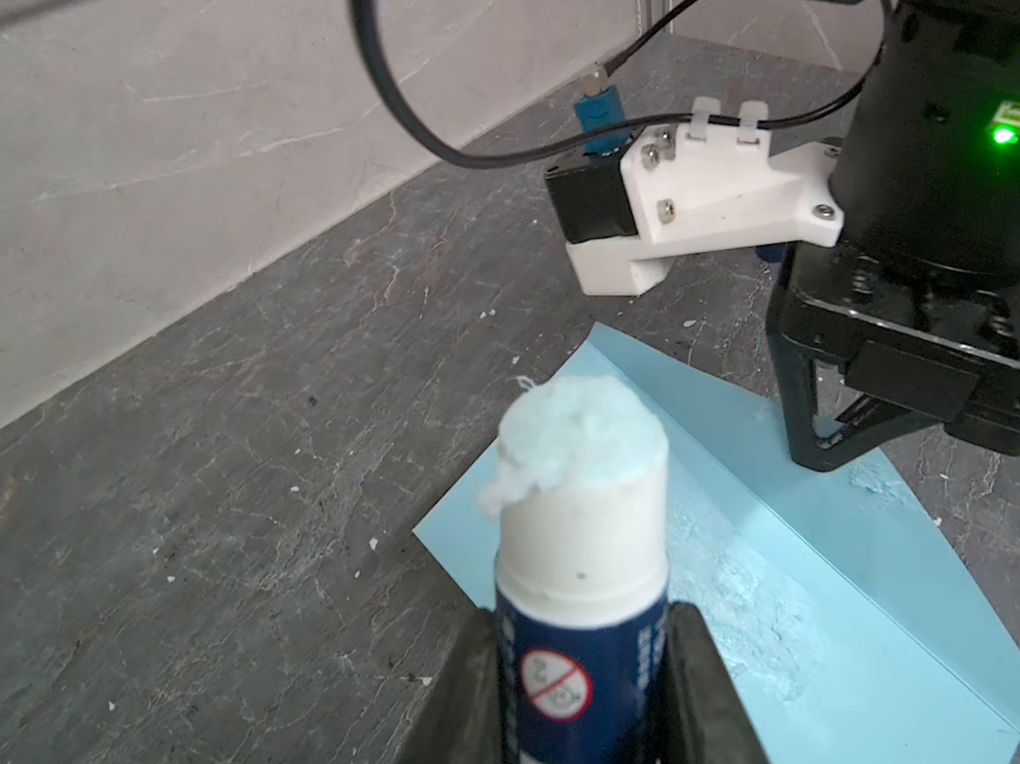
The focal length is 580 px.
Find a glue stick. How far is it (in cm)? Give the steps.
Location: (600, 671)
Endpoints: (498, 621), (664, 620)
Apparent span = √((664 − 498)² + (621 − 620)²) = 166 px
True span ≈ 2.1 cm
Depth = focal length × true span / apparent span = 580 × 2.1 / 166 = 7.3 cm
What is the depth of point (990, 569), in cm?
27.3
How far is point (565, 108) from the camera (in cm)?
65.2
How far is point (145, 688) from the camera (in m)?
0.287
